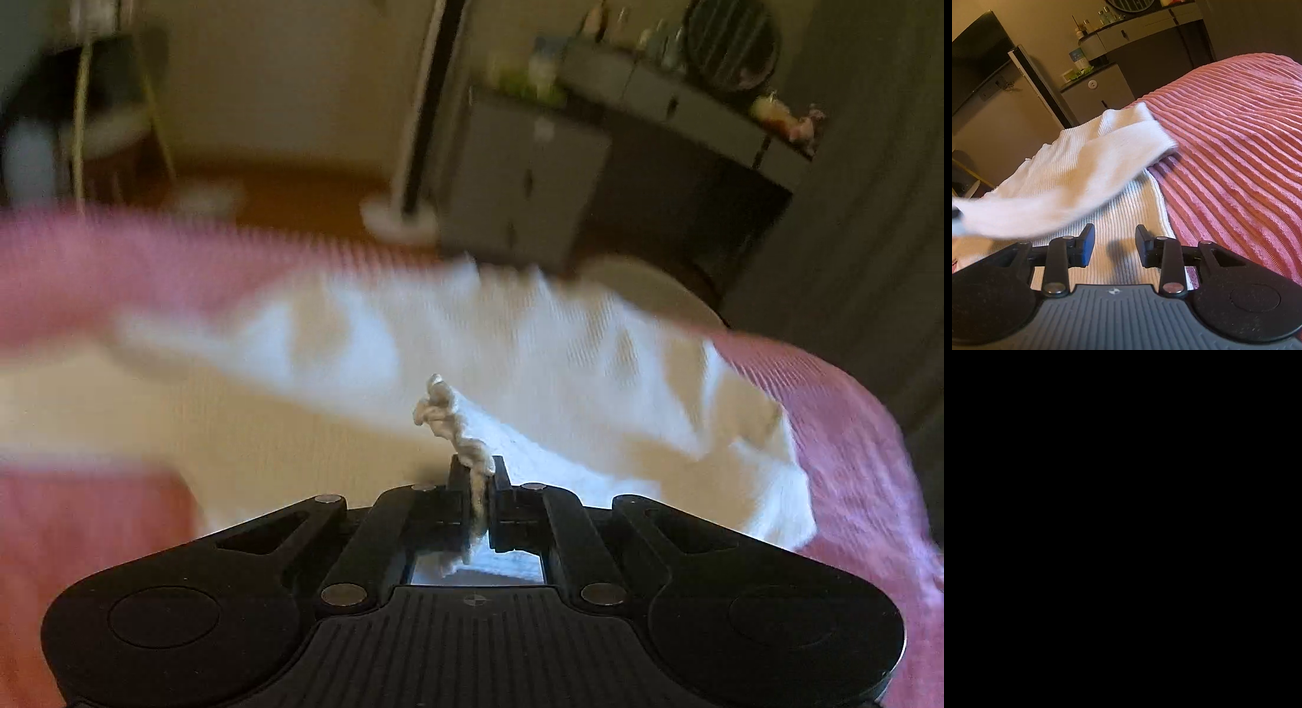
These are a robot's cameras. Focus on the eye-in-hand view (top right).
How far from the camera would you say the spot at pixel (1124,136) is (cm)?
Around 22.2 centimetres.
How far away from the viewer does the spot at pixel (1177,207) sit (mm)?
179 millimetres, roughly.
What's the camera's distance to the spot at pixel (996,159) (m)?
I'd say 1.627 metres.
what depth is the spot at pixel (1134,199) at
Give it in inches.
Depth: 8.0 inches.
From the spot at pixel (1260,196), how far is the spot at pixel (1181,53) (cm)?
About 176.7 centimetres.
